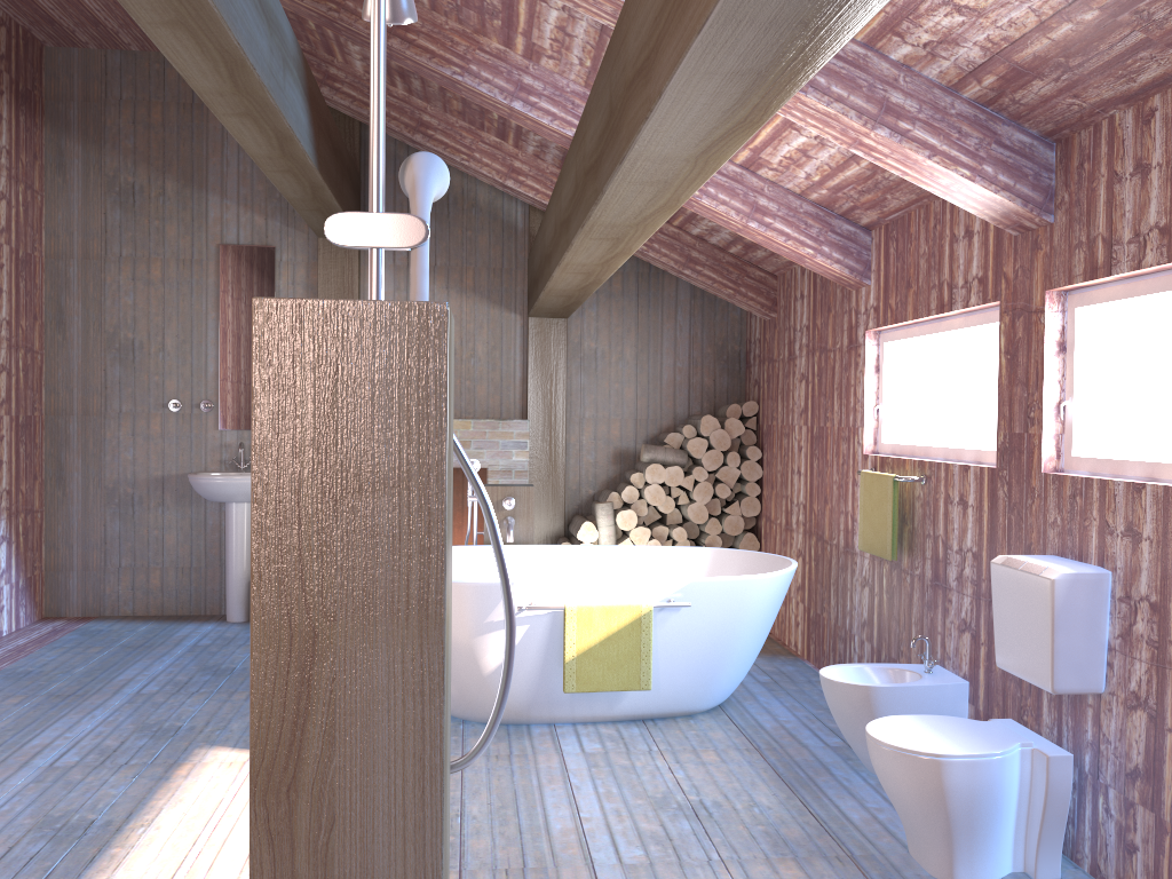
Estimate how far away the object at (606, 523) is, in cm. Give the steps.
Edges: (603, 502), (607, 545)
Actual size ≈ 27.3 cm
Apparent size = sqrt((607 - 603)^2 + (545 - 502)^2) = 43 px
Focal length ≈ 1010 px
Distance from the camera = focal length * actual size / apparent size = 1010 * 27.3 / 43 = 641.2 cm
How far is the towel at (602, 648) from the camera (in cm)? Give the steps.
Edges: (564, 648), (652, 648)
Actual size ≈ 36.1 cm
Apparent size = 652 - 564 = 88 px
Distance from the camera = focal length * actual size / apparent size = 1010 * 36.1 / 88 = 414.3 cm
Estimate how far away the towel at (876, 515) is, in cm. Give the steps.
Edges: (878, 472), (878, 556)
Actual size ≈ 36.4 cm
Apparent size = 556 - 472 = 84 px
Distance from the camera = focal length * actual size / apparent size = 1010 * 36.4 / 84 = 437.7 cm
